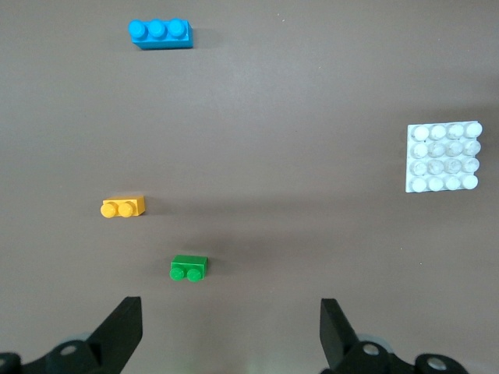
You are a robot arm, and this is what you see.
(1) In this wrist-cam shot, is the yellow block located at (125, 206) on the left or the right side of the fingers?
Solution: left
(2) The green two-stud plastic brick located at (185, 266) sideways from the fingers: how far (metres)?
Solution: 0.114 left
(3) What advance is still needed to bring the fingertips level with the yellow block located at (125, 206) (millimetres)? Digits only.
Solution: 372
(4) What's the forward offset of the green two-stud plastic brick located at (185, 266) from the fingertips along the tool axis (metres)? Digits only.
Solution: 0.393
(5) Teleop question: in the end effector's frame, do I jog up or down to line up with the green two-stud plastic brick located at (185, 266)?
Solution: down
